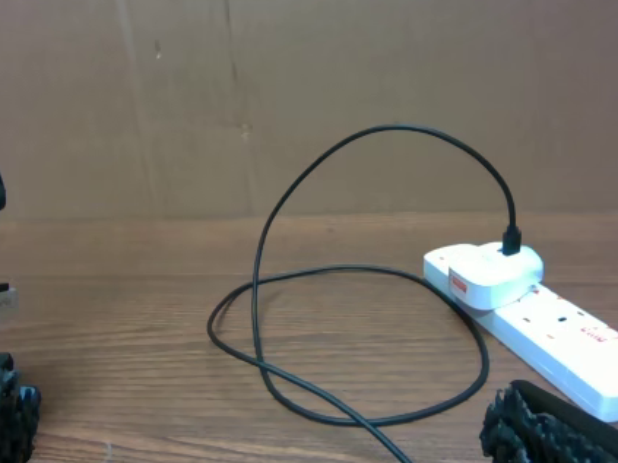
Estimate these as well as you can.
The point at 443,373 or the cardboard wall at 320,86, farther from camera?
the cardboard wall at 320,86
The socket at 569,341 or the point at 355,192, farther from camera?
the point at 355,192
The point at 263,456 or the point at 339,307, farther from camera?
the point at 339,307
depth of the point at 78,29
Roughly is fine.
approximately 0.58 meters
